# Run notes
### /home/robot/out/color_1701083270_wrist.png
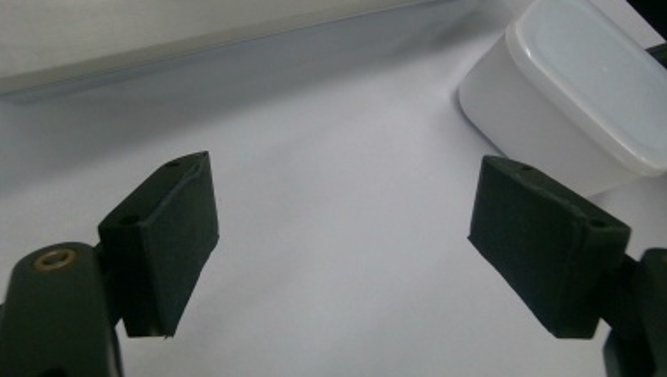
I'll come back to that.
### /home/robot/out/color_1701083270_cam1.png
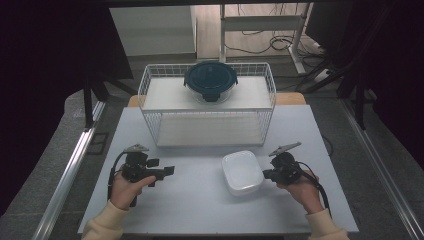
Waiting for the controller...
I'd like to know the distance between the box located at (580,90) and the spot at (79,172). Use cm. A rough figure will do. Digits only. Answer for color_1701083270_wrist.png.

26

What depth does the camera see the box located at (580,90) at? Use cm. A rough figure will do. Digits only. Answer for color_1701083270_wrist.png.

22

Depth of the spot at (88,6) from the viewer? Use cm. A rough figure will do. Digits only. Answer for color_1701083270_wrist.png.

18

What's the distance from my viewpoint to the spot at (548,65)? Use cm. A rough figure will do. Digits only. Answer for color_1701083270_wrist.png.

22

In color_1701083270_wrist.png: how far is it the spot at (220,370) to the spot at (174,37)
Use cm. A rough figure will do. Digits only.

16

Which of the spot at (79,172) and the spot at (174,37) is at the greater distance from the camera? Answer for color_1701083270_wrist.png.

spot at (174,37)

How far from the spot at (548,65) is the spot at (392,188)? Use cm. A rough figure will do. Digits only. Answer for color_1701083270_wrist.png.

11

